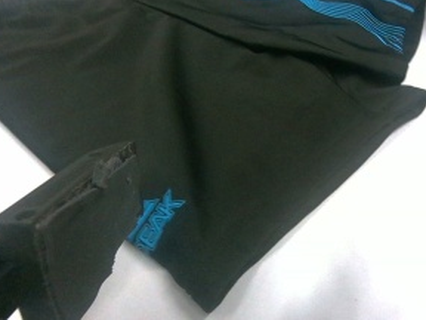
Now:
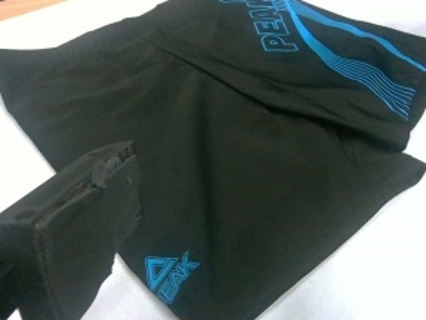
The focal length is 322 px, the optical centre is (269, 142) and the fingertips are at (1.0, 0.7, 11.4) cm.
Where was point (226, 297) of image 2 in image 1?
[221, 237]
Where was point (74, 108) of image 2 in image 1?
[24, 58]
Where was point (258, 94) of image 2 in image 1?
[237, 34]
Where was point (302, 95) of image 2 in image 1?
[287, 33]
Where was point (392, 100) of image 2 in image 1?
[384, 35]
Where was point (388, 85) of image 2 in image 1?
[377, 24]
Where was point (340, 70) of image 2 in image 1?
[326, 12]
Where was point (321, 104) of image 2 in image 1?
[309, 39]
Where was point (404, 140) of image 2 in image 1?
[402, 70]
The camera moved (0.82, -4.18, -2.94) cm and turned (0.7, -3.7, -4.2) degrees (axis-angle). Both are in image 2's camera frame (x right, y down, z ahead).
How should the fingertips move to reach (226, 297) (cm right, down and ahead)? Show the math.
In image 1: (221, 237)
Lens distortion: small
Without the rotation = (221, 237) rotated by (-0.7, 3.7, 4.2) degrees = (235, 237)
Parallax in y = 237 − 297 = -60 px
Pixels from centre = 237 − 142 = 95 px
Depth = (focal length × move down − pixels from centre × move ahead) ÷ parallax = (322 × (-4.18) − 95 × (-2.94)) ÷ (-60) = (-1345.96 − (-279.3)) ÷ (-60) = -1066.66 ÷ (-60) = 17.8 cm
Right of the camera = (x − centre x) × depth ÷ focal length = (226 − 269) × 17.8 ÷ 322 = -2.4 cm
Down from the camera = (y − centre y) × depth ÷ focal length = (297 − 142) × 17.8 ÷ 322 = 8.6 cm
Offset = (right, down, depth) − fingertips = (-2.4, 8.6, 17.8) − (1.0, 0.7, 11.4) = (-3.4, 7.9, 6.4) cm
Would closing now pinch that exact spot? no
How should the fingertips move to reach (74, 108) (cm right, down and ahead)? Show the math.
In image 1: (24, 58)
Lens distortion: small
Without the rotation = (24, 58) rotated by (-0.7, 3.7, 4.2) degrees = (62, 50)
Parallax in y = 50 − 108 = -58 px
Pixels from centre = 50 − 142 = -92 px
Depth = (focal length × move down − pixels from centre × move ahead) ÷ parallax = (322 × (-4.18) − (-92) × (-2.94)) ÷ (-58) = (-1345.96 − 270.48) ÷ (-58) = -1616.44 ÷ (-58) = 27.9 cm
Right of the camera = (x − centre x) × depth ÷ focal length = (74 − 269) × 27.9 ÷ 322 = -16.9 cm
Down from the camera = (y − centre y) × depth ÷ focal length = (108 − 142) × 27.9 ÷ 322 = -2.9 cm
Offset = (right, down, depth) − fingertips = (-16.9, -2.9, 27.9) − (1.0, 0.7, 11.4) = (-17.9, -3.6, 16.5) cm
Would closing now pinch that exact spot? no
